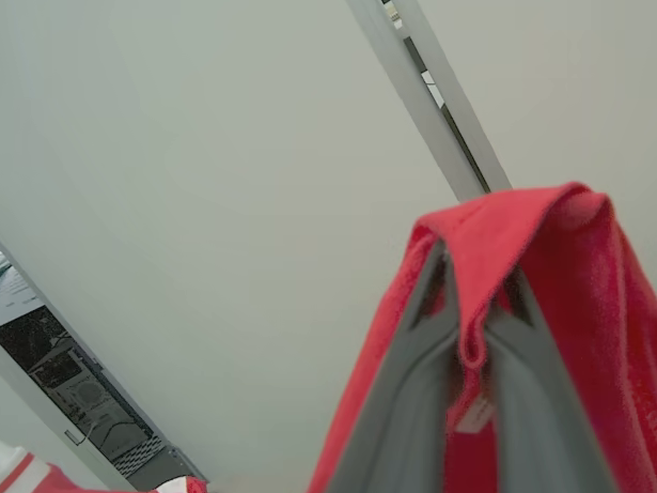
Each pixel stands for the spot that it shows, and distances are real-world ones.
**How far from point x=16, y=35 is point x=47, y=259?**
I'd say 45.3 centimeters.

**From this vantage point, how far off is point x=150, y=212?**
The camera is 101.5 centimeters from point x=150, y=212.

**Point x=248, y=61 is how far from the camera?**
About 77.8 centimeters.

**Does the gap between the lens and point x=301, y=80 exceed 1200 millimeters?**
no

